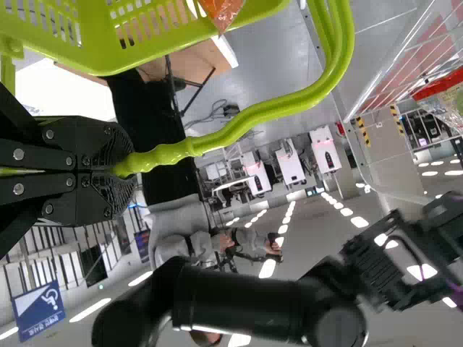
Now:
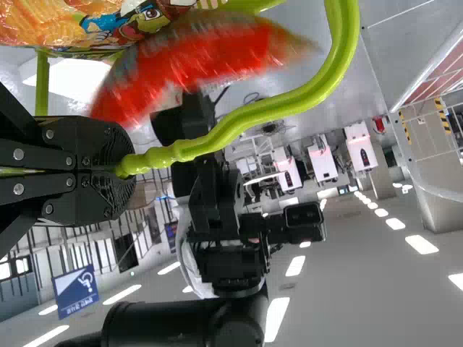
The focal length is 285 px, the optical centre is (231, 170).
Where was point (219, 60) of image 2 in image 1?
moved
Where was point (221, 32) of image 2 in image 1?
moved
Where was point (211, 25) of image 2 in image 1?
moved
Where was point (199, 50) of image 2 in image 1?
moved
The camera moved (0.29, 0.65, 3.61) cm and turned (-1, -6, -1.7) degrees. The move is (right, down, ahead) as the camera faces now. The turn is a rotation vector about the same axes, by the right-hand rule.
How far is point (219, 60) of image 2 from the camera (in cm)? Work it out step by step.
Same point in image 1: it moved, so can't triangulate
Depth ≈ 21.8 cm
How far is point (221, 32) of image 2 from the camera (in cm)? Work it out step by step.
Same point in image 1: it moved, so can't triangulate
Depth ≈ 21.4 cm
